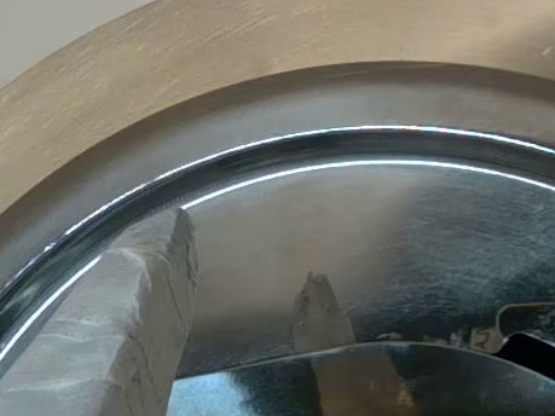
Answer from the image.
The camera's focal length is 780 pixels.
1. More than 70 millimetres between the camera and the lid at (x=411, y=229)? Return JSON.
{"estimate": true}
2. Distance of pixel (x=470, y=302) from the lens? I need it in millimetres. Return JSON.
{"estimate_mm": 128}
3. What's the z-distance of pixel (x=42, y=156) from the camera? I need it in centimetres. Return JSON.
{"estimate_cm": 17.0}
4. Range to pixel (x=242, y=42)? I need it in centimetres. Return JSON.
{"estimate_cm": 16.1}
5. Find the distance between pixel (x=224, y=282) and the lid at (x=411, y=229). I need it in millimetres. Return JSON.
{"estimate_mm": 35}
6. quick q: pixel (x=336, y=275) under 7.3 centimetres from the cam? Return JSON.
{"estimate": false}
